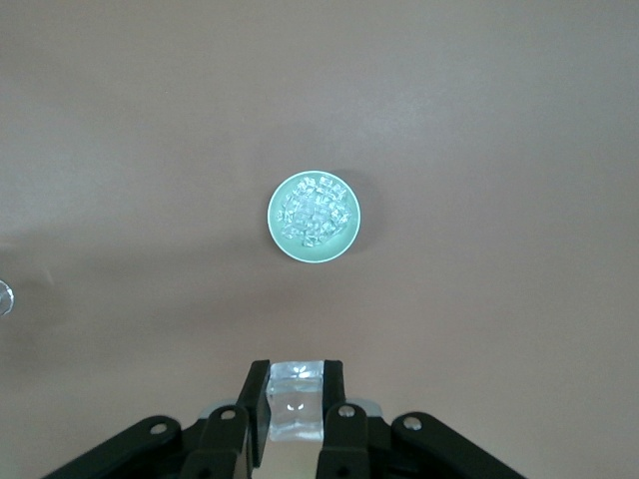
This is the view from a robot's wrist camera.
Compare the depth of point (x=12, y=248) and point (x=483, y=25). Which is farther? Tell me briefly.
The more distant is point (x=12, y=248).
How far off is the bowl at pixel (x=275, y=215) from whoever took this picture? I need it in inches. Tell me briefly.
The bowl at pixel (x=275, y=215) sits about 22.9 inches away.
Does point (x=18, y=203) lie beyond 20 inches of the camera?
Yes.
